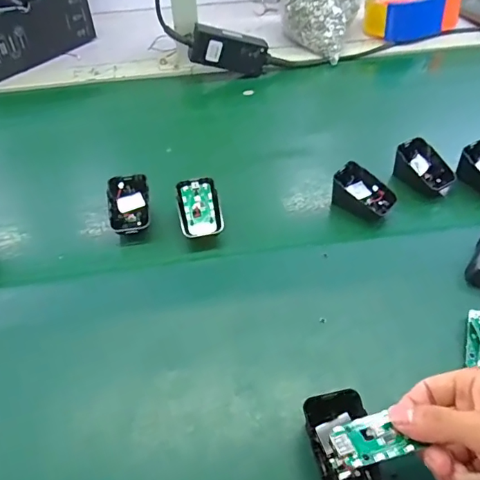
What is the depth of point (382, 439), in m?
0.294
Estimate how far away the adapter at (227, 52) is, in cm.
71.1
